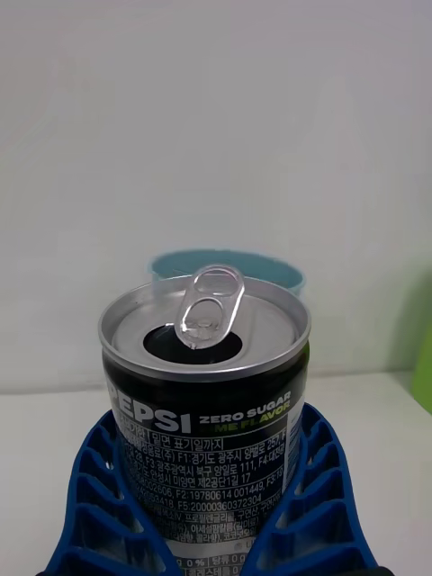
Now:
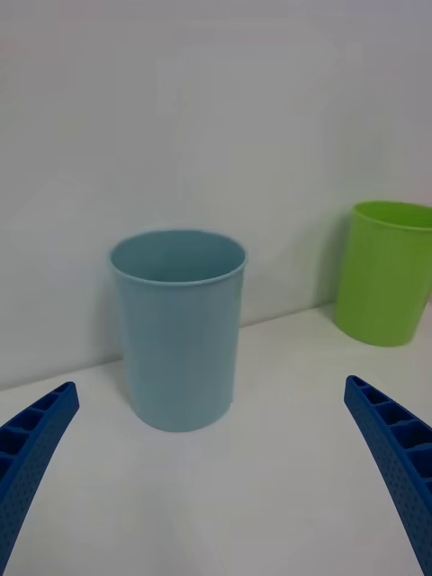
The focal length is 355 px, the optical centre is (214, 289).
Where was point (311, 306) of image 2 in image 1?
[385, 369]
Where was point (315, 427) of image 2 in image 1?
[370, 518]
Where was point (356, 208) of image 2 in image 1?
out of view
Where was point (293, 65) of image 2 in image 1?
[386, 93]
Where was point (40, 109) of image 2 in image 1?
[117, 115]
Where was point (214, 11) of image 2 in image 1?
[303, 34]
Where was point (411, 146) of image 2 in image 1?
out of view
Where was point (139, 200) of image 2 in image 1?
[200, 216]
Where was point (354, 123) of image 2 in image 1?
out of view
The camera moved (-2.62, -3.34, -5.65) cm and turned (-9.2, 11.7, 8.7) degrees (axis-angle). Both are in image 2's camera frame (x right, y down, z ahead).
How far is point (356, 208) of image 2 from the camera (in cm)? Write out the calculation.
Match in image 1: out of view, so can't triangulate
Depth by eye ≈ 60.2 cm
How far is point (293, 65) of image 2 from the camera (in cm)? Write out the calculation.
Match in image 1: (386, 93)
Lens distortion: small
Corrected for the turn = (386, 93) rotated by (9.2, -11.7, -8.7) degrees = (281, 8)
Disparity in y = 8 - 65 = -57 px
Pixels from centre = 8 - 289 = -281 px
Depth = (focal length × move down - pixels from centre × move ahead) / disparity = (355 × (-3.34) - (-281) × (-5.65)) / (-57) = (-1185.7 - 1587.65) / (-57) = -2773.35 / (-57) = 48.7 cm
